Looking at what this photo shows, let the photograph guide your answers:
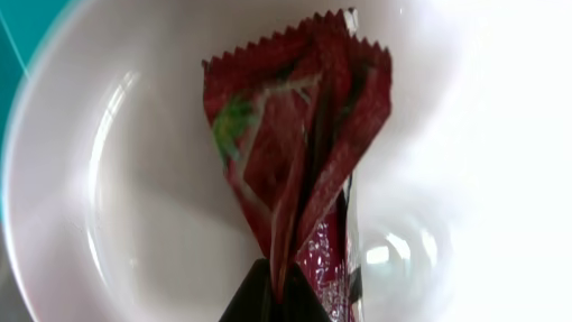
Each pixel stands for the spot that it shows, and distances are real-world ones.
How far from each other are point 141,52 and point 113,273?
2.82 inches

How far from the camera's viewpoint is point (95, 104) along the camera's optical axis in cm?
9.0

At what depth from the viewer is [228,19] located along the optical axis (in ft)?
0.284

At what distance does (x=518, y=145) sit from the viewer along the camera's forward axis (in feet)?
0.298

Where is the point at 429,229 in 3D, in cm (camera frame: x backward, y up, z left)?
(-10.4, -1.9, -4.0)

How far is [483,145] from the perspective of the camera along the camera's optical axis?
92 mm

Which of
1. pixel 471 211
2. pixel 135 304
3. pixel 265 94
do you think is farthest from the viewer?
pixel 135 304

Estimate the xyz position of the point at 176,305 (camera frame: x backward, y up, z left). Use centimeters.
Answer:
(-12.5, -4.9, 3.7)

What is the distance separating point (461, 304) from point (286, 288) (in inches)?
2.64

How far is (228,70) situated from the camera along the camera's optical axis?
0.276 feet

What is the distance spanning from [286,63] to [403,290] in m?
0.079

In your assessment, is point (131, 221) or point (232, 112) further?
point (131, 221)

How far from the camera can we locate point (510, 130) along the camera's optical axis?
9.0 centimetres

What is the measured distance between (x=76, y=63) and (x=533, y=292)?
0.450 feet

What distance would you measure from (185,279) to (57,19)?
0.087 meters

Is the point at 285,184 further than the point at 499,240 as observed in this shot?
No

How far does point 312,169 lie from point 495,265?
0.067m

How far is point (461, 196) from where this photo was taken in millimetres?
99

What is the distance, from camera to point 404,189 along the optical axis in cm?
10.0

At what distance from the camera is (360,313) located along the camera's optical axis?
0.116 metres

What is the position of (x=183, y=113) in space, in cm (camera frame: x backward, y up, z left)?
(-9.8, 1.3, 2.8)

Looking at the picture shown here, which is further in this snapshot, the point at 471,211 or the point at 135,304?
the point at 135,304

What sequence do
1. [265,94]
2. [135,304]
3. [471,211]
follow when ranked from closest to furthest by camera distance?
[265,94]
[471,211]
[135,304]
